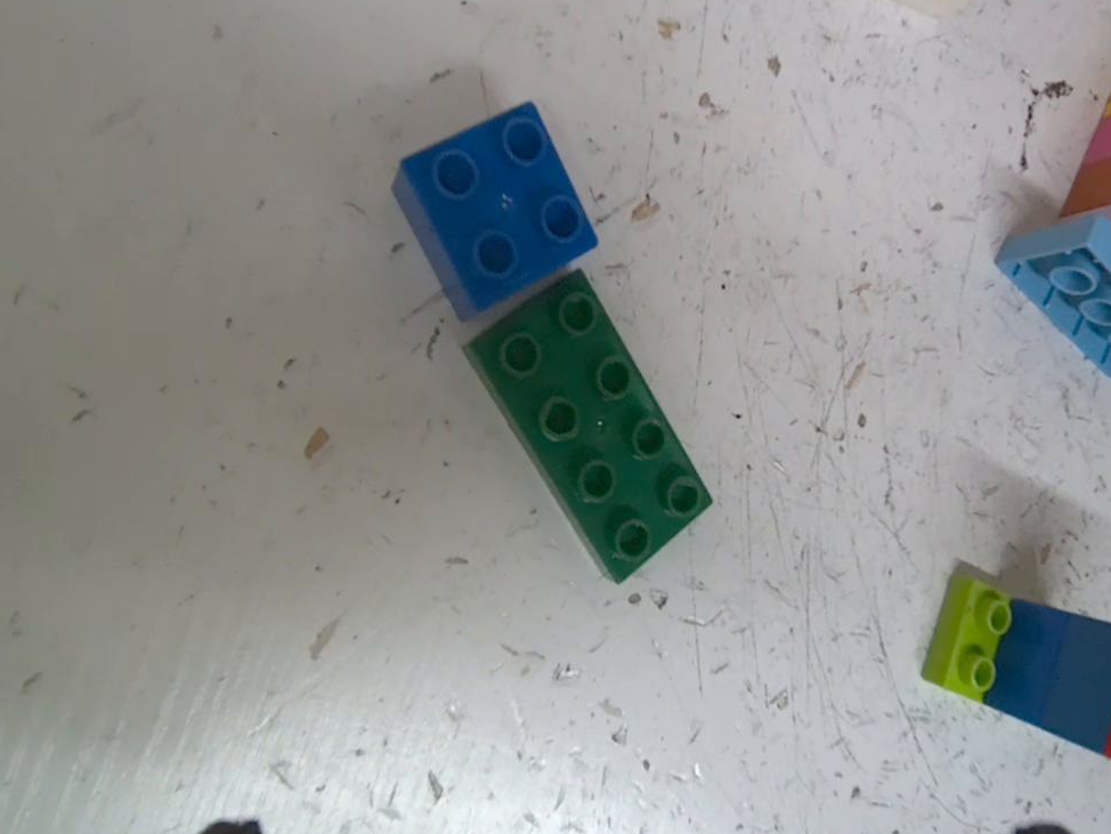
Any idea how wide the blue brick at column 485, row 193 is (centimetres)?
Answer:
about 3.4 cm
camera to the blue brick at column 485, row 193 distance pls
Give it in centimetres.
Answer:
about 15.7 cm
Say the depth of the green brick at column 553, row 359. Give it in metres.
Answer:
about 0.173 m
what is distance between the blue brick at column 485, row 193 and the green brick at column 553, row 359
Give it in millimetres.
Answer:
about 37 mm
